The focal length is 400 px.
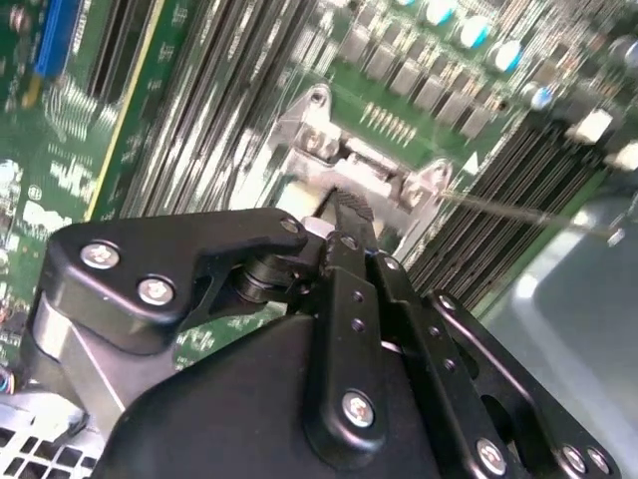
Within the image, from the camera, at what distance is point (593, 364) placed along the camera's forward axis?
5.48 inches

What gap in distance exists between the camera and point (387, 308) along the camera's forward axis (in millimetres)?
110

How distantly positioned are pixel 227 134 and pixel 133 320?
10.0 cm

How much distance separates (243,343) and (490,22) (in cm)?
13.4

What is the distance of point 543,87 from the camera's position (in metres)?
0.14

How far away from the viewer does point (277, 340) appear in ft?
0.26

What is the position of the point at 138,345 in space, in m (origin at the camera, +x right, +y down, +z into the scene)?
(-0.031, 0.019, 0.068)

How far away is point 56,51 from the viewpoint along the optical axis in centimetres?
13.2

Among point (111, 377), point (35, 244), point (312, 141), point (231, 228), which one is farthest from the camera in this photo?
point (35, 244)

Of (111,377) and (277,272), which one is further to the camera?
(277,272)

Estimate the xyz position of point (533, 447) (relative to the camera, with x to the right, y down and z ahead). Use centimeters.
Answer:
(4.9, 4.7, 8.8)

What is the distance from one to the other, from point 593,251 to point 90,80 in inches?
7.96

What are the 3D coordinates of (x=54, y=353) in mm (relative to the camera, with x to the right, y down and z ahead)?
(-49, 22, 73)

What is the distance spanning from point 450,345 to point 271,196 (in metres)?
0.09

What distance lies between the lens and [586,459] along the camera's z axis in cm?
8.4

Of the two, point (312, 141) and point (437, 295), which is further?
point (312, 141)

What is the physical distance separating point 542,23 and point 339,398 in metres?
0.14

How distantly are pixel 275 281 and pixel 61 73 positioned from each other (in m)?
0.11

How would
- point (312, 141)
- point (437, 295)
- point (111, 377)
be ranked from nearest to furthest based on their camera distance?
point (111, 377) < point (437, 295) < point (312, 141)

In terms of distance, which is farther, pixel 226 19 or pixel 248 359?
pixel 226 19

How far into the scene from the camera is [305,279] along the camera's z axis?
117 mm

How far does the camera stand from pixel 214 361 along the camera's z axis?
6.9cm

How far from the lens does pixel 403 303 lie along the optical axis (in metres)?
0.10
